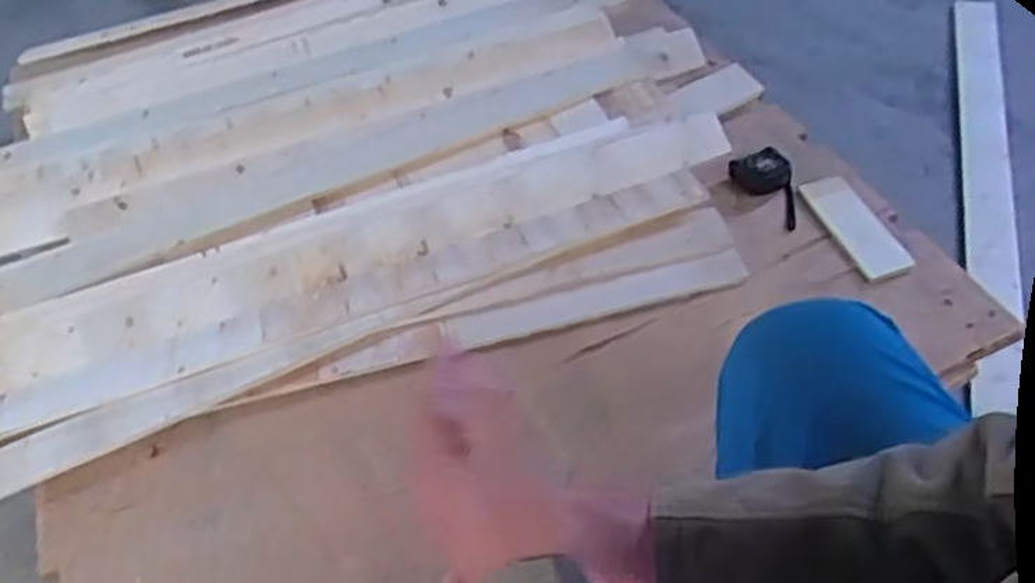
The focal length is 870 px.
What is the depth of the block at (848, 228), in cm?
114.8
